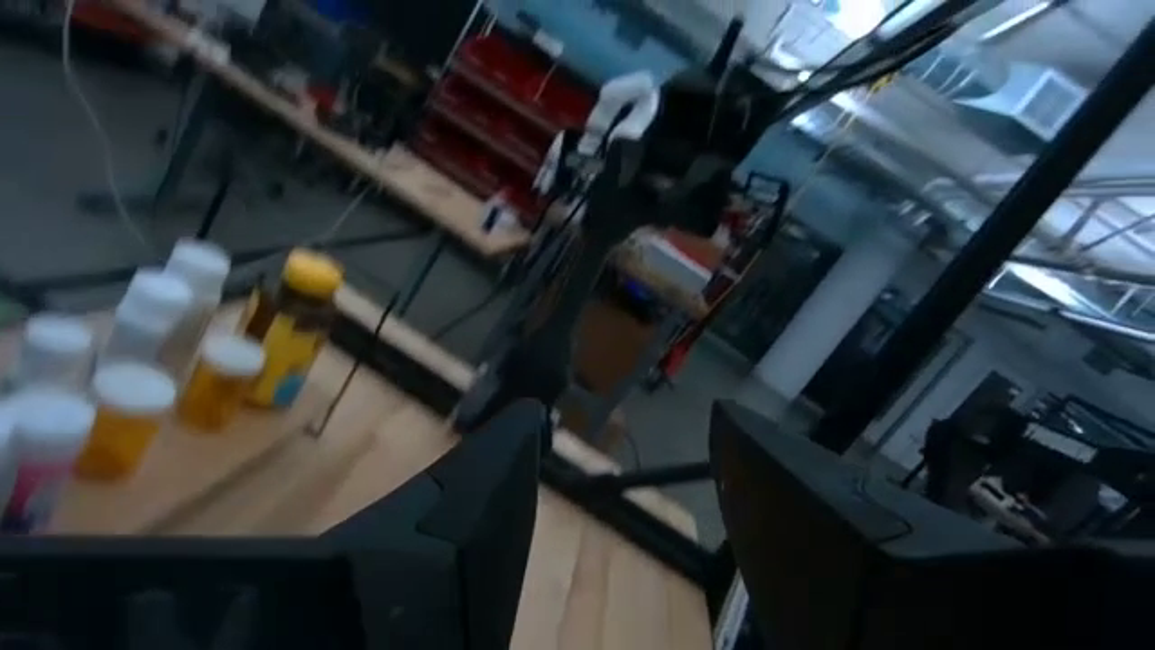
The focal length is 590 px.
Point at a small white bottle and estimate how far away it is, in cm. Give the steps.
Location: (154, 306)
Edges: (118, 309), (169, 336)
Size in the image = √((169 - 118)² + (336 - 309)²) = 58 px
True size ≈ 4.4 cm
Distance from the camera = focal length × true size / size in the image = 590 × 4.4 / 58 = 44.8 cm
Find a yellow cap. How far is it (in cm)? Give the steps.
Location: (311, 277)
Edges: (285, 263), (340, 285)
Size in the image = √((340 - 285)² + (285 - 263)²) = 59 px
True size ≈ 4.9 cm
Distance from the camera = focal length × true size / size in the image = 590 × 4.9 / 59 = 49.0 cm
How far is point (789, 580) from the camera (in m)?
0.08
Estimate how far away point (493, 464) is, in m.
0.08
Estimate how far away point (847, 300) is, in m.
5.21
